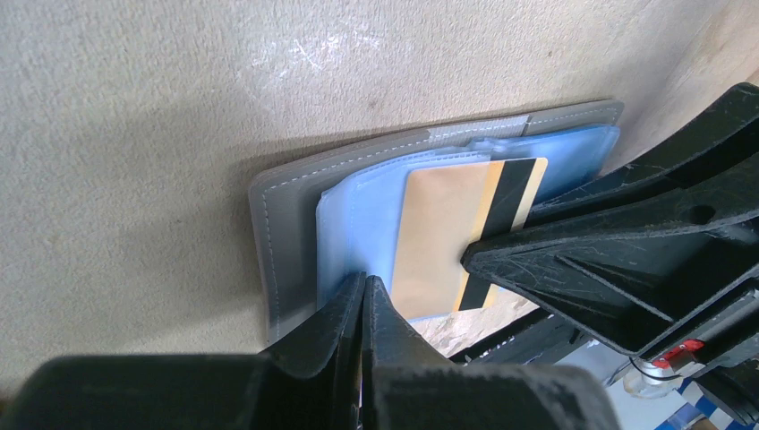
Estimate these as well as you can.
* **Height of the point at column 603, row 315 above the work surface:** 5.7 cm.
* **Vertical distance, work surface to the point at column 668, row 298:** 6.8 cm.
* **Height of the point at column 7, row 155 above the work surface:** 0.0 cm.
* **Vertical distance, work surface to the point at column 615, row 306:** 5.7 cm.
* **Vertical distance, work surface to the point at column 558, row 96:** 0.0 cm.
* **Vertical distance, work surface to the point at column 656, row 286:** 6.2 cm.
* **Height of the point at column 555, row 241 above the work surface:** 3.4 cm.
